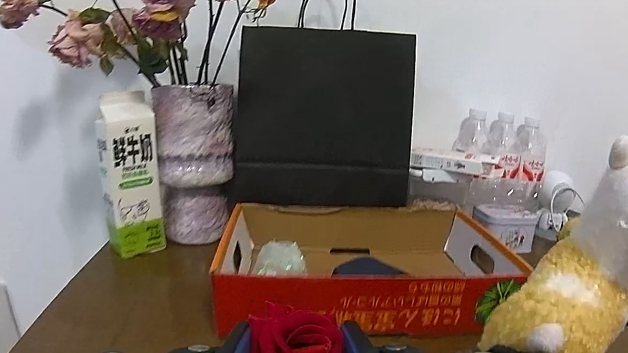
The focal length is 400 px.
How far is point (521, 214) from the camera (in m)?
0.605
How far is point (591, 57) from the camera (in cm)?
62.1
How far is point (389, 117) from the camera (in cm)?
54.7
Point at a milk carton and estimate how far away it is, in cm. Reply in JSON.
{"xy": [131, 185], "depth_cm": 52.1}
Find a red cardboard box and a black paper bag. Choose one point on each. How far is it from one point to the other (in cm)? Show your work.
Red cardboard box: at (349, 309), depth ≈ 36.6 cm
Black paper bag: at (325, 115), depth ≈ 55.2 cm
Difference across the image ≈ 23.6 cm
Depth difference = 55.2 - 36.6 = 18.6 cm
Total distance = √(difference across the image² + depth difference²) = √(23.6² + 18.6²) = 30.0 cm
